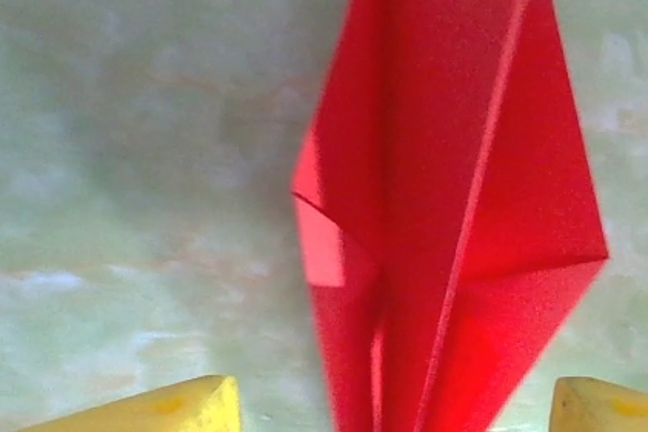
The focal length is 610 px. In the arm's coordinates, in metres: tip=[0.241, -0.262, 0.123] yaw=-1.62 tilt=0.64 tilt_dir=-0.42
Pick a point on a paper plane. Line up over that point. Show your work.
Paper plane: pixel (451, 231)
Spot straight below the gripper: (323, 308)
Gap right in the image: about 0.033 m
Gap up in the image: about 0.023 m
Image right, in the arm's axes = (cos(yaw), sin(yaw)) = (cos(-1.62), sin(-1.62)) = (-0.049, -0.999)
Image up, in the arm's axes = (-sin(yaw), cos(yaw)) = (0.999, -0.049)
Move = gap right * image right + gap up * image up = 0.033 * (-0.049, -0.999) + 0.023 * (0.999, -0.049) = (0.021, -0.034) m
New position = tip + move = (0.241, -0.262) + (0.021, -0.034) = (0.262, -0.296) m
Length of the move = sqrt(0.021^2 + (-0.034)^2) = 0.040 m
Lined up before moving (within 0.02 m)? 0.040 >= 0.02, so no
